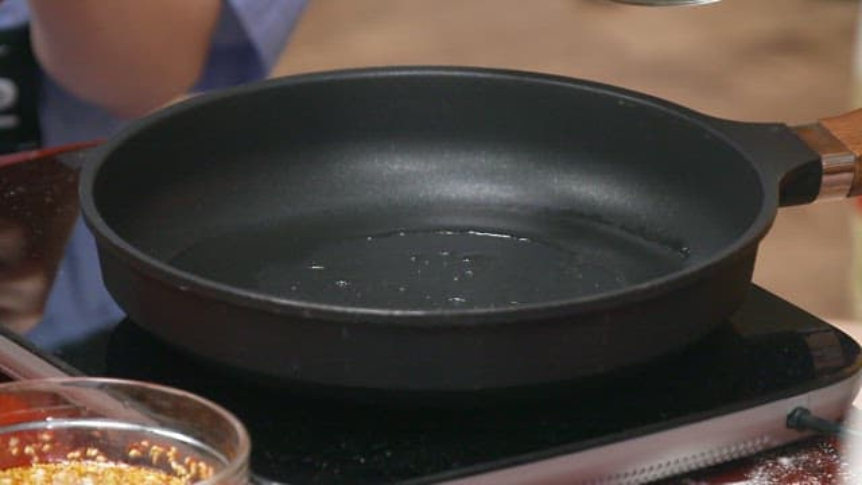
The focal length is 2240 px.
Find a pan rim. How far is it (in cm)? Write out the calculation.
Position in the image: (423, 314)
Edge pixels: (84, 217), (773, 217)
Apparent size = 773 - 84 = 689 px
Real size ≈ 25.8 cm
Distance from the camera = focal length * real size / apparent size = 2240 * 25.8 / 689 = 83.9 cm
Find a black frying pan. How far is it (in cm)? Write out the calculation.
Position in the image: (437, 224)
Edge pixels: (97, 235), (846, 191)
Apparent size = sqrt((846 - 97)^2 + (235 - 191)^2) = 750 px
Real size ≈ 33.7 cm
Distance from the camera = focal length * real size / apparent size = 2240 * 33.7 / 750 = 100.7 cm
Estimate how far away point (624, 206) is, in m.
1.053
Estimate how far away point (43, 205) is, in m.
1.093
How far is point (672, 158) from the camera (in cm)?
103.6
